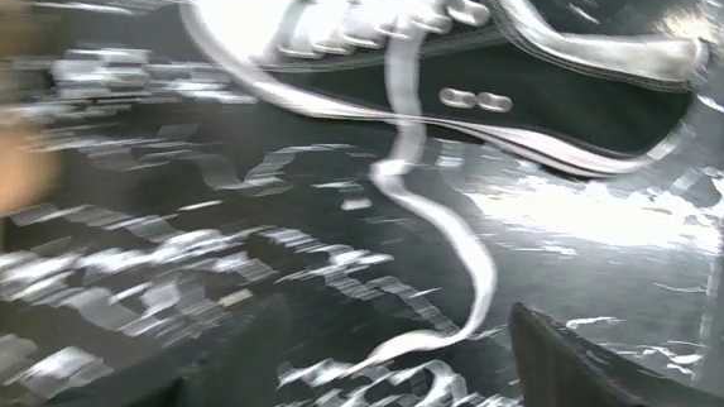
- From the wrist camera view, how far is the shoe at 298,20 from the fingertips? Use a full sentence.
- The straight-line distance between the gripper tips and the shoe at 298,20 is 16.6 centimeters.
